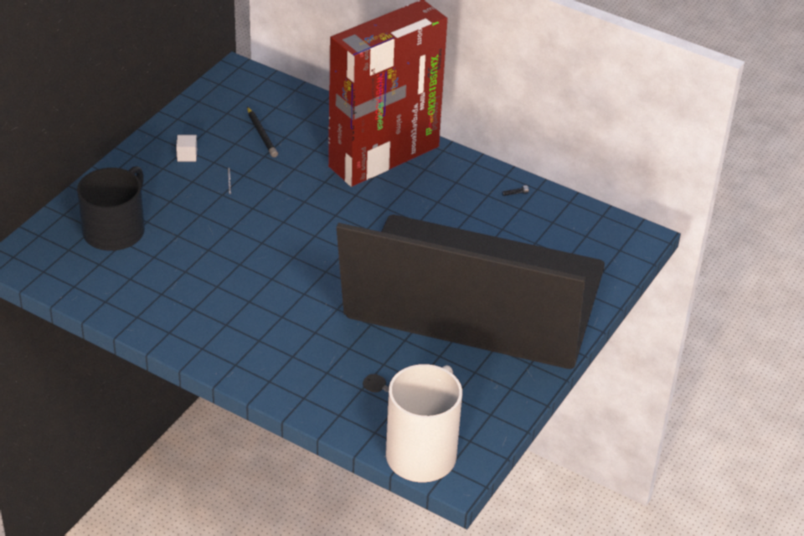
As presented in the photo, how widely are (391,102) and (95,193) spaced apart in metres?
0.433

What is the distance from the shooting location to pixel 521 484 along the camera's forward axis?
9.614 ft

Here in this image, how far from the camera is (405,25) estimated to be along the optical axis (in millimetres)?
2345

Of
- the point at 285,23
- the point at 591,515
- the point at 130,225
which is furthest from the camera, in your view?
the point at 591,515

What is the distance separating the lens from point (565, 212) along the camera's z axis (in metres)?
2.422

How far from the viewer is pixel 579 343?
2.212 metres

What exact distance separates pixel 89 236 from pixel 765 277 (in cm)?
153.6

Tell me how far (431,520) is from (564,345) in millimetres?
803

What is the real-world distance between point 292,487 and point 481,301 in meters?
0.899

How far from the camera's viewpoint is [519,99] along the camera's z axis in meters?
2.522

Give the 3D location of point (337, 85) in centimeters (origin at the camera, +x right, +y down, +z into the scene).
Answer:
(-9.0, -25.3, 235.9)

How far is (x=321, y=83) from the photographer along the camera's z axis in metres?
2.729

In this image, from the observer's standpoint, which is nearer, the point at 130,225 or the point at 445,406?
the point at 445,406

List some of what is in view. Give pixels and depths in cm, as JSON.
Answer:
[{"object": "box", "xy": [386, 91], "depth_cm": 237.2}, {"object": "cube", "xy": [187, 148], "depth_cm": 245.8}]

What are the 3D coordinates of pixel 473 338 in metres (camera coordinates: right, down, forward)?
(0.093, 0.092, 2.197)

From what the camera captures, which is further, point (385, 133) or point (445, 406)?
point (385, 133)

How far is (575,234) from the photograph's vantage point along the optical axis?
2387 millimetres

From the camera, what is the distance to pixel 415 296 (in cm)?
215.8
